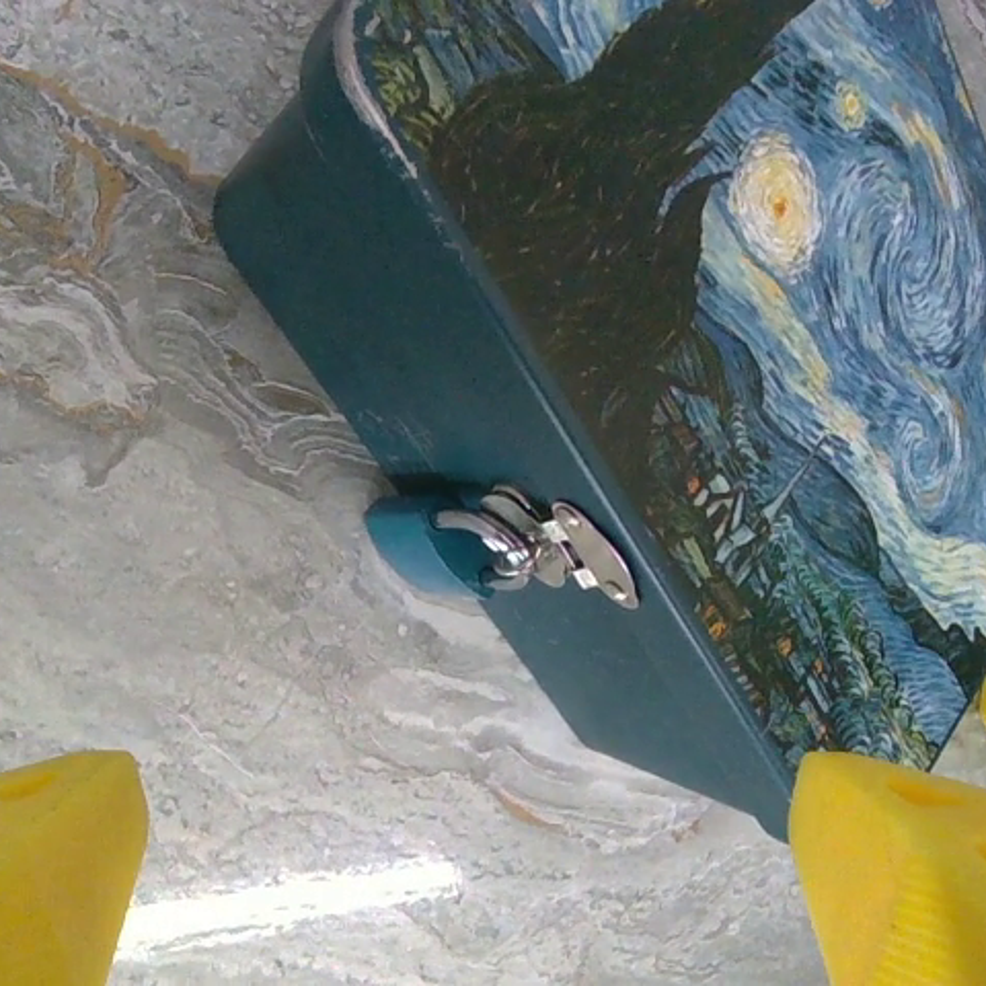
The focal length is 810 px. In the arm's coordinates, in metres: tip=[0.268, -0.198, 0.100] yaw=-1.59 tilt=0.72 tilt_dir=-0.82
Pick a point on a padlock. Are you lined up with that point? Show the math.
Padlock: at (430, 551)
Where the gripper would land if lowered straight down: (247, 676)
Error right in the image ≈ 0.030 m
Error up in the image ≈ 0.026 m
Image right, in the arm's axes = (cos(yaw), sin(yaw)) = (cos(-1.59), sin(-1.59)) = (-0.019, -1.000)
Image up, in the arm's axes = (-sin(yaw), cos(yaw)) = (1.000, -0.019)
Move = error right × image right + error up × image up = 0.030 × (-0.019, -1.000) + 0.026 × (1.000, -0.019) = (0.025, -0.030) m
Goal = tip + move = (0.268, -0.198) + (0.025, -0.030) = (0.293, -0.228) m
Length of the move = √(0.025² + (-0.030)²) = 0.039 m
Lined up (within 0.02 m)? 0.039 ≥ 0.02, so no
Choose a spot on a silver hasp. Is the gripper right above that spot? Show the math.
Silver hasp: at (580, 551)
Where the gripper would land if lowered straight down: (247, 676)
Error right in the image ≈ 0.036 m
Error up in the image ≈ 0.027 m
Image right, in the arm's axes = (cos(yaw), sin(yaw)) = (cos(-1.59), sin(-1.59)) = (-0.019, -1.000)
Image up, in the arm's axes = (-sin(yaw), cos(yaw)) = (1.000, -0.019)
Move = error right × image right + error up × image up = 0.036 × (-0.019, -1.000) + 0.027 × (1.000, -0.019) = (0.026, -0.037) m
Goal = tip + move = (0.268, -0.198) + (0.026, -0.037) = (0.294, -0.235) m
Length of the move = √(0.026² + (-0.037)²) = 0.045 m
Lined up (within 0.02 m)? 0.045 ≥ 0.02, so no
